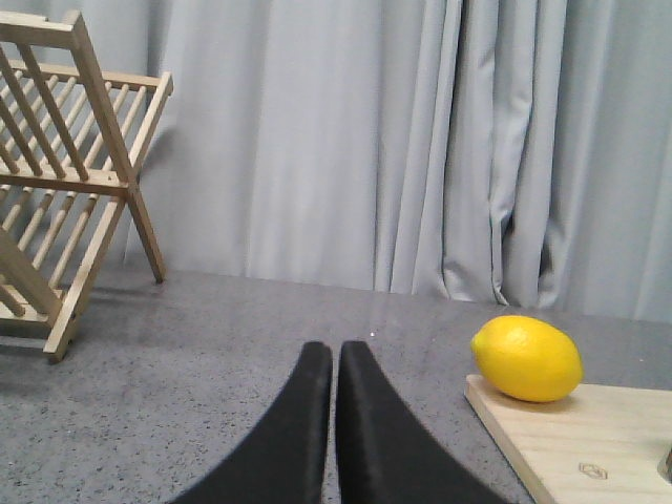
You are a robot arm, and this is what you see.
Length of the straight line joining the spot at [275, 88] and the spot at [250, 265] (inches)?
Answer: 10.7in
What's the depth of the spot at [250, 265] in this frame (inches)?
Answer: 31.7in
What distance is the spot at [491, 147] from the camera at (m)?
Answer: 0.748m
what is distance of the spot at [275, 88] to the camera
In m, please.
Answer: 0.778m
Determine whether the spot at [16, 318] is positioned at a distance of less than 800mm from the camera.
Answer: Yes
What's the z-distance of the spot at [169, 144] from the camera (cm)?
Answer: 75.1cm
